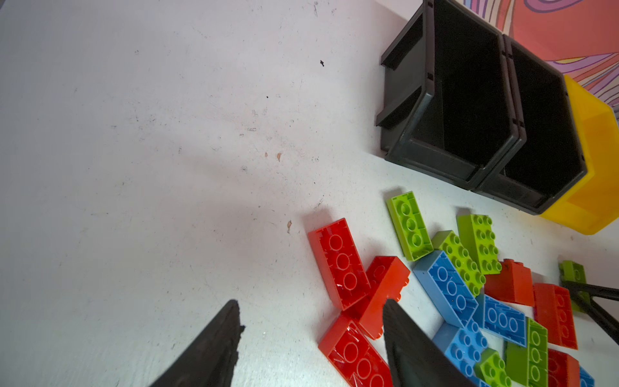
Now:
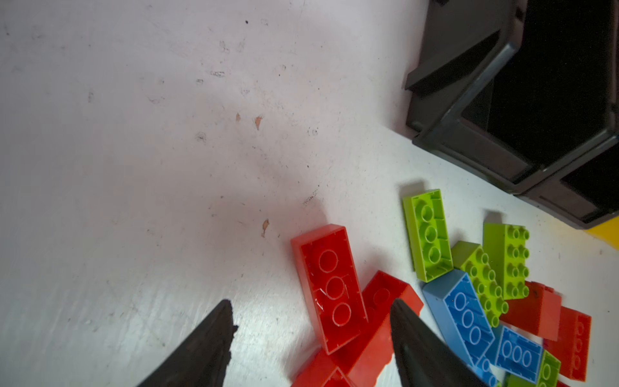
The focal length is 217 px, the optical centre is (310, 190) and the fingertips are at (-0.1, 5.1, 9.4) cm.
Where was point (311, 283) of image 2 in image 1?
[325, 259]
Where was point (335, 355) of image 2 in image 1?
[348, 311]
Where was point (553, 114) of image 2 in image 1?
[482, 130]
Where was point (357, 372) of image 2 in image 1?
[365, 320]
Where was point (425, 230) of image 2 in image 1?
[406, 222]
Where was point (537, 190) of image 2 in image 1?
[486, 184]
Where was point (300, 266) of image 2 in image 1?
[316, 249]
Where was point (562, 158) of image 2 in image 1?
[492, 158]
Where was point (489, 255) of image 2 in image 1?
[461, 238]
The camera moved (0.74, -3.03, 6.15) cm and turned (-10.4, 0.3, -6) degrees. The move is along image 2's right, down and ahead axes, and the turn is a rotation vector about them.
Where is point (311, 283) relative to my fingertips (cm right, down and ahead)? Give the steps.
Match in image 1: (325, 259)
Lens distortion: small
With the camera's turn undone = (325, 259) rotated by (10.4, -0.3, 6) degrees = (318, 219)
Parallax in y = 219 − 283 = -64 px
Pixels from centre = 219 − 190 = 29 px
Depth = (focal length × move down − pixels from centre × move ahead) / parallax = (217 × (-3.03) − 29 × 6.15) / (-64) = (-657.51 − 178.35) / (-64) = -835.86 / (-64) = 13.1 cm
Right of the camera ≈ 0.0 cm
Down from the camera ≈ 5.2 cm
Offset = (right, down, depth) − fingertips = (0.0, 5.2, 13.1) − (-0.1, 5.1, 9.4) = (0.1, 0.1, 3.7) cm
Would the fingertips close on that exact spot? no
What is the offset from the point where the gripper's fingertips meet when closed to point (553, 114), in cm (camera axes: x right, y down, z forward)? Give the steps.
Match in image 1: (482, 130)
Lens distortion: small
With the camera's turn undone = (482, 130) rotated by (10.4, -0.3, 6) degrees = (499, 105)
Parallax in x = 499 − 553 = -54 px
Pixels from centre = 499 − 310 = 189 px
Depth = (focal length × move right − pixels from centre × move ahead) / parallax = (217 × 0.74 − 189 × 6.15) / (-54) = (160.58 − 1162.35) / (-54) = -1001.77 / (-54) = 18.6 cm
Right of the camera ≈ 20.8 cm
Down from the camera ≈ -6.0 cm
Offset = (right, down, depth) − fingertips = (20.8, -6.0, 18.6) − (-0.1, 5.1, 9.4) = (20.9, -11.1, 9.2) cm
Would the fingertips close on that exact spot? no
